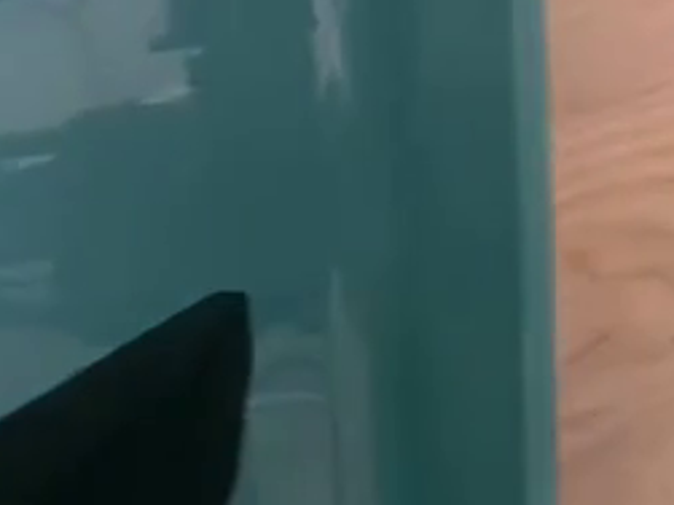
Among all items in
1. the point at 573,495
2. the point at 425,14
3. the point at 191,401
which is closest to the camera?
the point at 191,401

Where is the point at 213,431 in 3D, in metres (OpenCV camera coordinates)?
(-0.014, 0.020, 0.104)

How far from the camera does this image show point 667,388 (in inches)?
5.52

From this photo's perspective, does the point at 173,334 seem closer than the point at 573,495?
Yes

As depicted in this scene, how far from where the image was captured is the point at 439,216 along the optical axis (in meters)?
0.133

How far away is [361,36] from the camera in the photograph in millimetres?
125

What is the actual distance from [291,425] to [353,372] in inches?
0.52

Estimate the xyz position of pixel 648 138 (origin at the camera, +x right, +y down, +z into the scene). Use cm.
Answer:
(4.7, -1.7, 12.8)

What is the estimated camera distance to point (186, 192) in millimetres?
131

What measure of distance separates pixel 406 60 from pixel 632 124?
1.39 inches

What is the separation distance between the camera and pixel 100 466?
0.073 meters

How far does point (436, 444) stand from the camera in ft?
0.471

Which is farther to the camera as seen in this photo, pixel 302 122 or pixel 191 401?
pixel 302 122

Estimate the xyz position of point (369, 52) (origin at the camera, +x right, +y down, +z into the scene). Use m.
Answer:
(0.005, -0.029, 0.126)

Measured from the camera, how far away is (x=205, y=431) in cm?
10.1

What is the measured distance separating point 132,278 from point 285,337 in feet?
0.082

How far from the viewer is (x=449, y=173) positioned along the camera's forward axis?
13.1 cm

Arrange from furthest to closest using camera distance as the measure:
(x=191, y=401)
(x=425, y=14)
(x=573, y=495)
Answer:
(x=573, y=495) > (x=425, y=14) > (x=191, y=401)

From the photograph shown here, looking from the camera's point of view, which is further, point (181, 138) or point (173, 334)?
point (181, 138)

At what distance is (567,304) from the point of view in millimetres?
136

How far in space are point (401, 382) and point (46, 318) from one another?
0.182 feet

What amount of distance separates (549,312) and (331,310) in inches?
1.34
